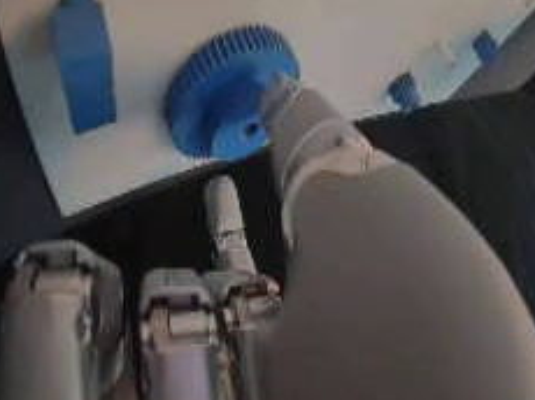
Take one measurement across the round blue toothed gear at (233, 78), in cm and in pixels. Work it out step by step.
True size ≈ 5.5 cm
Endpoints: (194, 159), (260, 26)
Size in pixels = √((260 - 194)² + (159 - 26)²) = 148 px
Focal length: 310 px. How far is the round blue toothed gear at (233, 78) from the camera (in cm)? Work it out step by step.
Depth = focal length · true size / size in pixels = 310 · 5.5 / 148 = 11.5 cm
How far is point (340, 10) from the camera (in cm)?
12.4
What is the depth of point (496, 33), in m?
0.249
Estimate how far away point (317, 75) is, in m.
0.160
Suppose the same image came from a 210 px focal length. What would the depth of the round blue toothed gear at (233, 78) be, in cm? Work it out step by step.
Depth = focal length · true size / size in pixels = 210 · 5.5 / 148 = 7.8 cm
